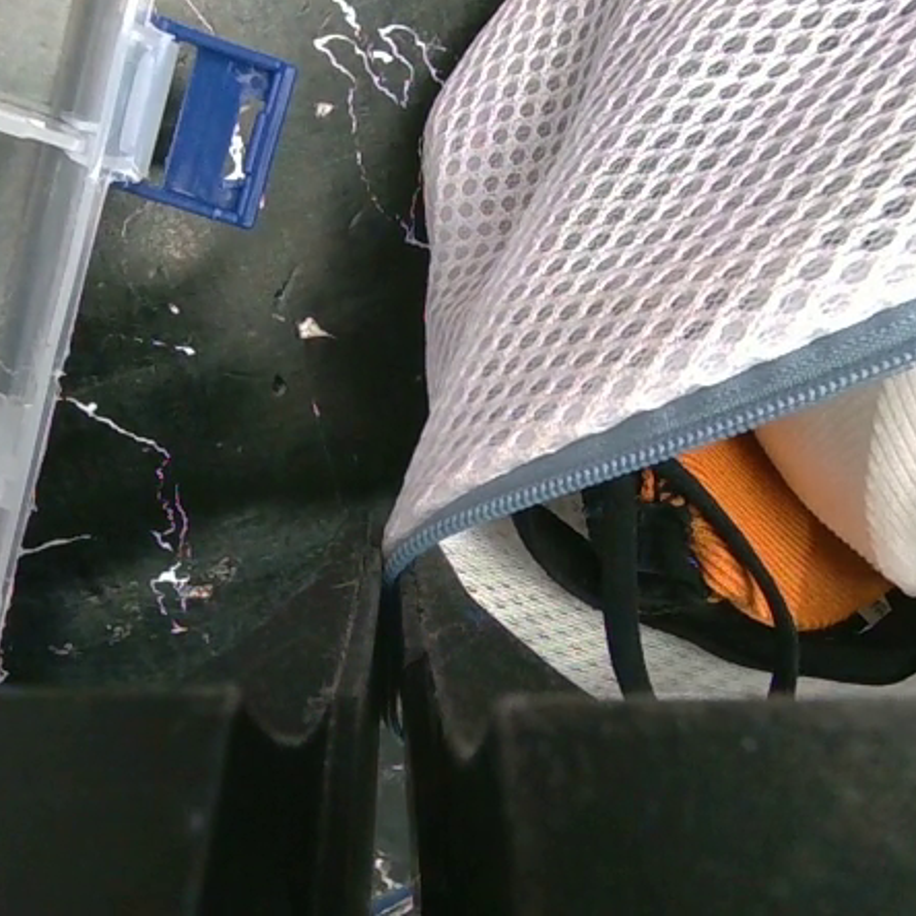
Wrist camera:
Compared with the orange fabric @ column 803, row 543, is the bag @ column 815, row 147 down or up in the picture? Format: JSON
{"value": "up"}

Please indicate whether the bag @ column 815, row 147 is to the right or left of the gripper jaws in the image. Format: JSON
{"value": "right"}

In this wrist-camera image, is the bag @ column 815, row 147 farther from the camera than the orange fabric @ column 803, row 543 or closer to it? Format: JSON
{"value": "closer"}

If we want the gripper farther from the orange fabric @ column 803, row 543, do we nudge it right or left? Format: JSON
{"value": "left"}

